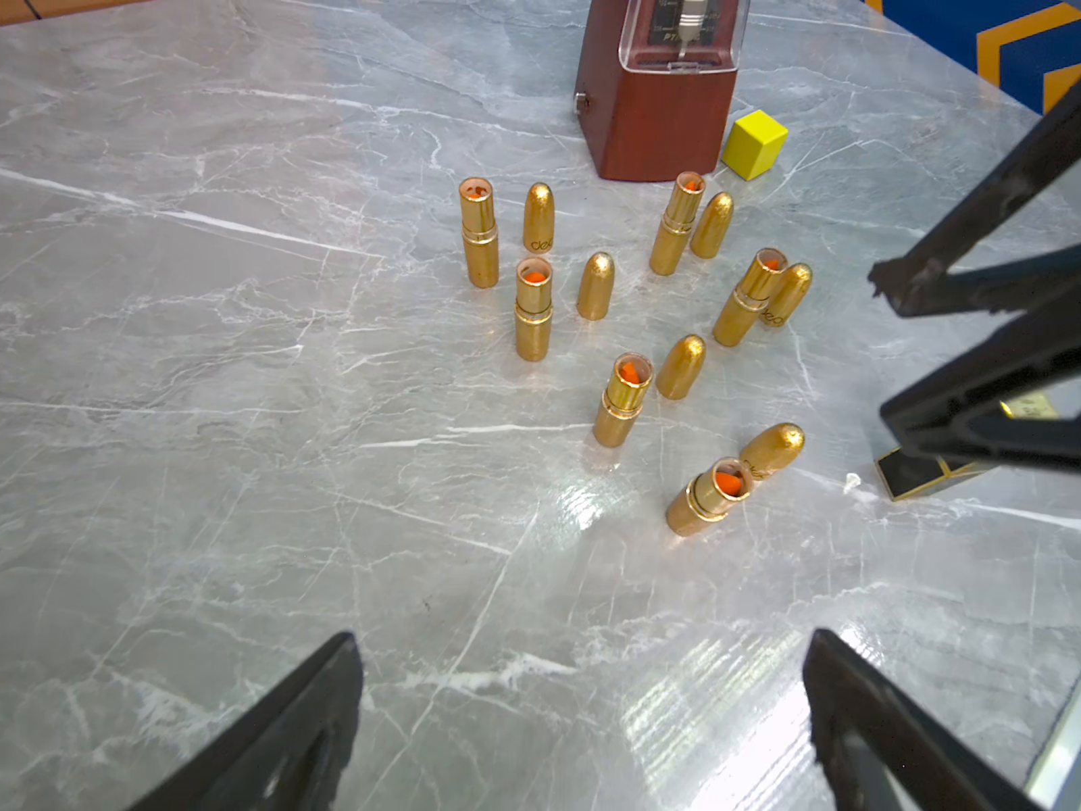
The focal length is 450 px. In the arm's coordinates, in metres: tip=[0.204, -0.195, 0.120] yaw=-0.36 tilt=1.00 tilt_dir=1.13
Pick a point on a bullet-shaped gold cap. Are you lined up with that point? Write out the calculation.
Bullet-shaped gold cap: at (683, 364)
Spot straight below the gripper: (551, 666)
Error right in the picture ≈ 0.060 m
Error up in the picture ≈ 0.125 m
Picture right, in the arm's axes = (cos(yaw), sin(yaw)) = (cos(-0.36), sin(-0.36)) = (0.936, -0.352)
Picture up, in the arm's axes = (-sin(yaw), cos(yaw)) = (0.352, 0.936)
Move = error right × picture right + error up × picture up = 0.060 × (0.936, -0.352) + 0.125 × (0.352, 0.936) = (0.100, 0.096) m
New position = tip + move = (0.204, -0.195) + (0.100, 0.096) = (0.304, -0.099) m
Distance to move = √(0.100² + 0.096²) = 0.139 m
Lined up (within 0.02 m)? 0.139 ≥ 0.02, so no
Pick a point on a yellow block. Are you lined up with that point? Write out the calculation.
Yellow block: at (755, 142)
Spot straight below the gripper: (551, 666)
Error right in the picture ≈ 0.132 m
Error up in the picture ≈ 0.308 m
Picture right, in the arm's axes = (cos(yaw), sin(yaw)) = (cos(-0.36), sin(-0.36)) = (0.936, -0.352)
Picture up, in the arm's axes = (-sin(yaw), cos(yaw)) = (0.352, 0.936)
Move = error right × picture right + error up × picture up = 0.132 × (0.936, -0.352) + 0.308 × (0.352, 0.936) = (0.232, 0.242) m
New position = tip + move = (0.204, -0.195) + (0.232, 0.242) = (0.436, 0.047) m
Distance to move = √(0.232² + 0.242²) = 0.335 m
Lined up (within 0.02 m)? 0.335 ≥ 0.02, so no
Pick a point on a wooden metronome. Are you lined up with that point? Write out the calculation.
Wooden metronome: at (661, 48)
Spot straight below the gripper: (551, 666)
Error right in the picture ≈ 0.049 m
Error up in the picture ≈ 0.307 m
Picture right, in the arm's axes = (cos(yaw), sin(yaw)) = (cos(-0.36), sin(-0.36)) = (0.936, -0.352)
Picture up, in the arm's axes = (-sin(yaw), cos(yaw)) = (0.352, 0.936)
Move = error right × picture right + error up × picture up = 0.049 × (0.936, -0.352) + 0.307 × (0.352, 0.936) = (0.154, 0.270) m
New position = tip + move = (0.204, -0.195) + (0.154, 0.270) = (0.358, 0.075) m
Distance to move = √(0.154² + 0.270²) = 0.311 m
Lined up (within 0.02 m)? 0.311 ≥ 0.02, so no
